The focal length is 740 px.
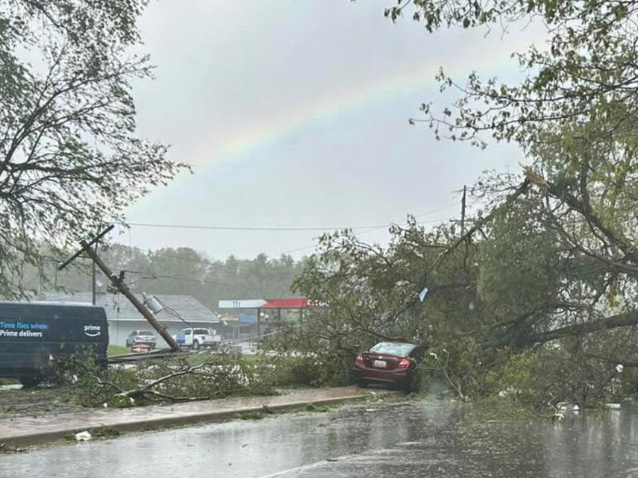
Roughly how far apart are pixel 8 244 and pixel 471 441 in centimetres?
1434

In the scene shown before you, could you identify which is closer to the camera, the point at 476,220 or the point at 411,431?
the point at 411,431

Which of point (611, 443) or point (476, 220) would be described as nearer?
point (611, 443)

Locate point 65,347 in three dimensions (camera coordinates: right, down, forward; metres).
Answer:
(-6.90, 2.96, 20.06)

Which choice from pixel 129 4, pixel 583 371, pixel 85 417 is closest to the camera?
pixel 85 417

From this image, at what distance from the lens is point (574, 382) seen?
680 inches

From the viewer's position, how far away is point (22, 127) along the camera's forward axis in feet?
63.9

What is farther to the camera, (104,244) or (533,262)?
(104,244)

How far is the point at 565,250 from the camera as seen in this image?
62.5ft

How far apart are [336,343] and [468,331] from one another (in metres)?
3.88

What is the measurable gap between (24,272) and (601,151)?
788 inches

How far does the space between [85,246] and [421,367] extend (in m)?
10.3

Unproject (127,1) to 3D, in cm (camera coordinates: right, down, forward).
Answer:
(-542, -671, 2090)

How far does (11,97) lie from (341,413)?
11.6 m

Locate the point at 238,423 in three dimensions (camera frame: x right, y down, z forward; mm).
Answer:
(-1551, 3547, 14289)

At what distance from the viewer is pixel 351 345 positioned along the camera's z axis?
22412mm

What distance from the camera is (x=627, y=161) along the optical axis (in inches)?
343

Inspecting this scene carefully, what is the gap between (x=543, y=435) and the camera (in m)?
13.9

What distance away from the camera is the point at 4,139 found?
1961cm

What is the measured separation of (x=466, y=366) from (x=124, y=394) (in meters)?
9.16

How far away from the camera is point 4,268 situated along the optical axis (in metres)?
21.1

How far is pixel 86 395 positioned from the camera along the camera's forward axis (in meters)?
16.5

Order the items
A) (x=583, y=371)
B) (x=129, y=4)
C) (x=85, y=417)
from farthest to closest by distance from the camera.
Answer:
(x=129, y=4) > (x=583, y=371) > (x=85, y=417)
